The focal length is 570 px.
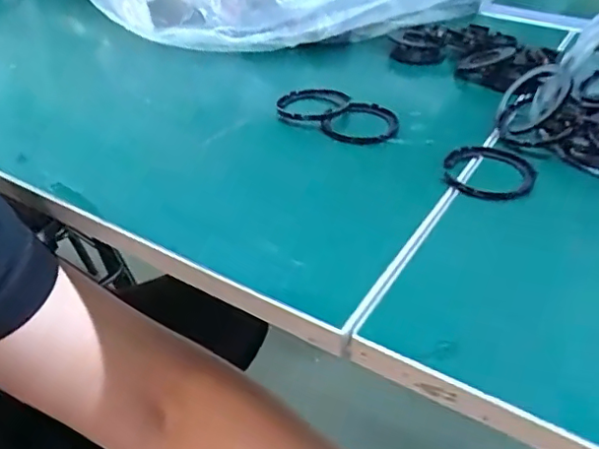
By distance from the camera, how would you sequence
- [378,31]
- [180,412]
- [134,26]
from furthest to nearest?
1. [378,31]
2. [134,26]
3. [180,412]

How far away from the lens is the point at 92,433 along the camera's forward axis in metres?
0.339

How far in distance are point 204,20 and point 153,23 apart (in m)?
0.044

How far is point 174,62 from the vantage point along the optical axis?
499mm

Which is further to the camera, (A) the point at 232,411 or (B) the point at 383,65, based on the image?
(B) the point at 383,65

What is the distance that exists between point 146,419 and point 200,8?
12.93 inches

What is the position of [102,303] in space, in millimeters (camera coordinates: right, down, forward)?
(-113, 46, 331)

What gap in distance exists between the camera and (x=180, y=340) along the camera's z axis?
361mm

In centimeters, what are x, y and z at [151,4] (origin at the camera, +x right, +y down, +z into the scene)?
(-12.9, -19.2, 50.0)

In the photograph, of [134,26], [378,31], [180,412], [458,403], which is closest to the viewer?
[458,403]

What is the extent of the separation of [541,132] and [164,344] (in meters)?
0.267

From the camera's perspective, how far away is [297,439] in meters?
0.358

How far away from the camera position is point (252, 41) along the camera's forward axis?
0.483 metres

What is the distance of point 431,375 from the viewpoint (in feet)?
0.720

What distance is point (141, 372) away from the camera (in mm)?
330

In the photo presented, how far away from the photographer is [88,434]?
0.340 metres

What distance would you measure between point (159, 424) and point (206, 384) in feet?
0.114

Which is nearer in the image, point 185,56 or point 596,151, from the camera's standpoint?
point 596,151

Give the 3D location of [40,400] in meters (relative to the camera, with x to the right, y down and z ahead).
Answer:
(-0.143, 0.097, 0.318)

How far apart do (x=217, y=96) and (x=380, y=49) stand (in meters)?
0.153

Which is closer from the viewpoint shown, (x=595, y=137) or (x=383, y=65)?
(x=595, y=137)

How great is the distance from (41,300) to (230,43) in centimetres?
27.9

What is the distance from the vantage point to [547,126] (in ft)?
1.217
